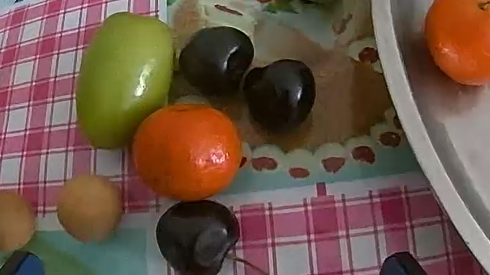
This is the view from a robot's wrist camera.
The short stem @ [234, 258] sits 13.8cm from the camera.
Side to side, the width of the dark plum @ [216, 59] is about 2.5cm.
